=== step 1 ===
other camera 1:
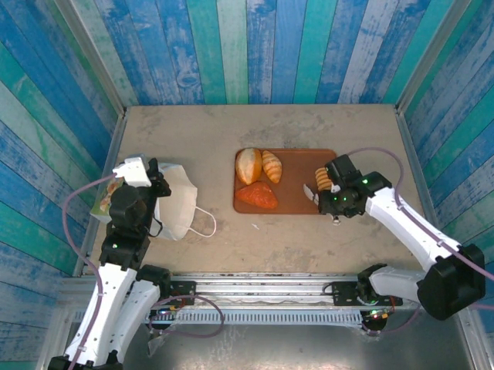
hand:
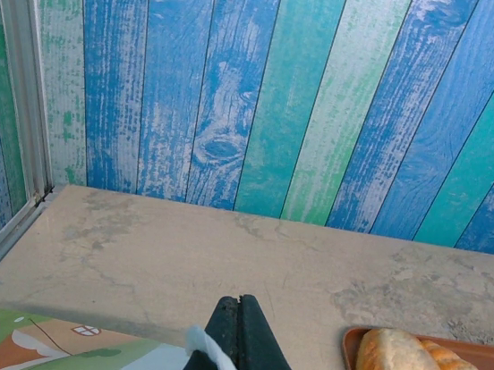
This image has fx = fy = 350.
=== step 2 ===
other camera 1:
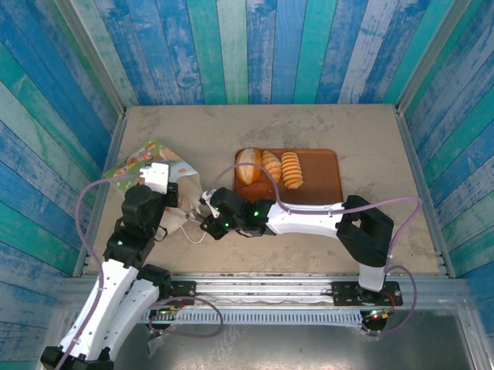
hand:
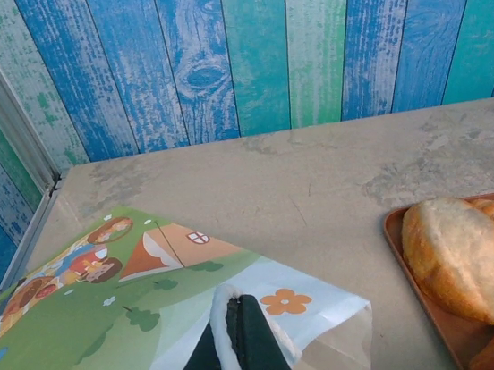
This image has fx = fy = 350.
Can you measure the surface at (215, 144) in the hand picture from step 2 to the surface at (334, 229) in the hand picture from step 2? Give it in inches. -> approx. 11 inches
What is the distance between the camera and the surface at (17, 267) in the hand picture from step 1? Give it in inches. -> approx. 18 inches
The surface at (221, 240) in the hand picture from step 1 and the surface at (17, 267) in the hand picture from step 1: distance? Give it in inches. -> approx. 12 inches
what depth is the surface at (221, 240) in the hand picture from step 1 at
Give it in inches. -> approx. 23 inches
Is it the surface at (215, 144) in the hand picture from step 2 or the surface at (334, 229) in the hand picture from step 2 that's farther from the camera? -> the surface at (215, 144) in the hand picture from step 2
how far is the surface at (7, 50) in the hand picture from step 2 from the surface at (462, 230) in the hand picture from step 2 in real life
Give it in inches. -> approx. 25 inches
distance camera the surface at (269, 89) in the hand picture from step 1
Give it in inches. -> approx. 23 inches
